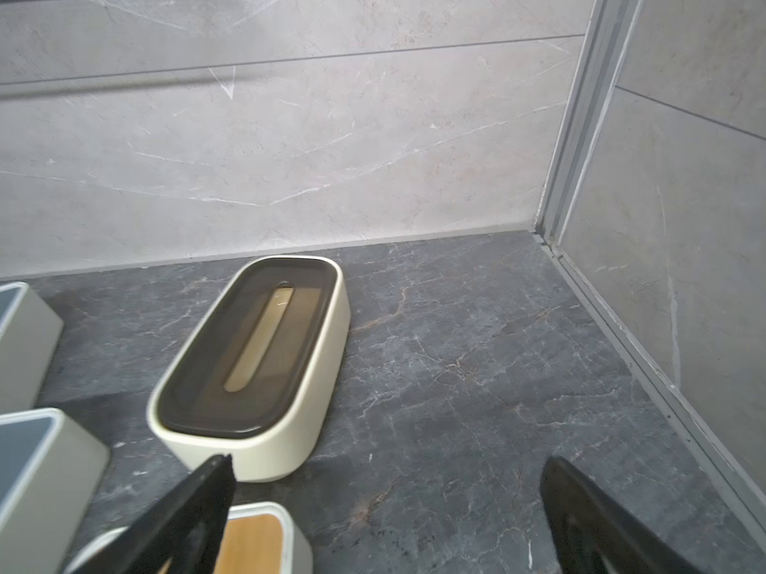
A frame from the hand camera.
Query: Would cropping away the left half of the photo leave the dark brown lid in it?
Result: No.
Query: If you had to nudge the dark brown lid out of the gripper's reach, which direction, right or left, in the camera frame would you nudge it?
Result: Left.
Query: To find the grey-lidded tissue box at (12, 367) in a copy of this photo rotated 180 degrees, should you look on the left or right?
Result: Right.
